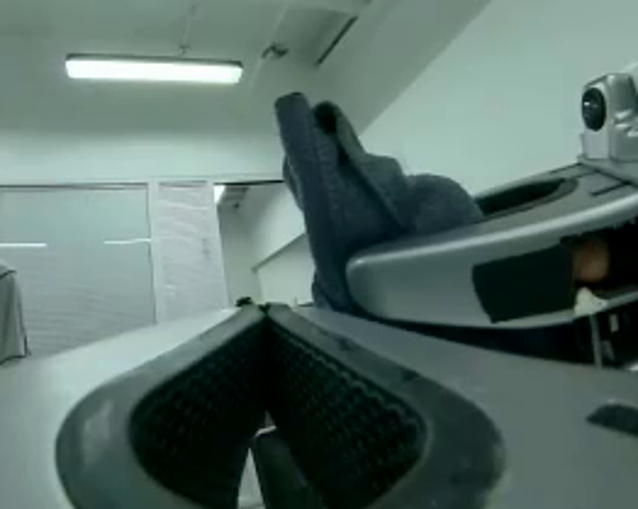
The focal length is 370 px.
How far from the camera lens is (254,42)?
9.961 ft

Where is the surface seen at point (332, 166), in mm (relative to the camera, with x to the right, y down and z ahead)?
(6, -35, 148)

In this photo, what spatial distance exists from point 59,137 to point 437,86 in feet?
9.273

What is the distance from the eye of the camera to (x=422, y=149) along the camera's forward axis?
95.10 inches

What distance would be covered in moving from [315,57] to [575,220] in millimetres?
4028

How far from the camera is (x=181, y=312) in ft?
8.307

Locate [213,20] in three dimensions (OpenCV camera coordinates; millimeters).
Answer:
(-878, -1952, 2577)

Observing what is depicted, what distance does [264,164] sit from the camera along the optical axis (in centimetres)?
308.7

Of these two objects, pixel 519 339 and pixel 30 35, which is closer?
pixel 519 339

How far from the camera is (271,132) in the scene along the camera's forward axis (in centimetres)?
318.6

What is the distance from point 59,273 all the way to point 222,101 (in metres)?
2.002

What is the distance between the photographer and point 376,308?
14.5 cm

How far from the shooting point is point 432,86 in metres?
2.205

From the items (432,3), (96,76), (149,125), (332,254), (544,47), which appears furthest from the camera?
(149,125)

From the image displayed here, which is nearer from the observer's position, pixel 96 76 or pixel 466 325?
pixel 466 325

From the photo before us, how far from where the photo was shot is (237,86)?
10.277ft

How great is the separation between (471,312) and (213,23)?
10.857 feet

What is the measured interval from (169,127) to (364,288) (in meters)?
3.083

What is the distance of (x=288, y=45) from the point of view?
325.5 centimetres

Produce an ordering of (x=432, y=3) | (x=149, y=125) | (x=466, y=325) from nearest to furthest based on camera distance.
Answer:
(x=466, y=325) → (x=432, y=3) → (x=149, y=125)

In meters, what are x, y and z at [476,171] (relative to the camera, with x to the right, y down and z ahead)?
(0.924, -0.438, 2.078)

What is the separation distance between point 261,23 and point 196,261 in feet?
7.098

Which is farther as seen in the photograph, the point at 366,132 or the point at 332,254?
the point at 366,132
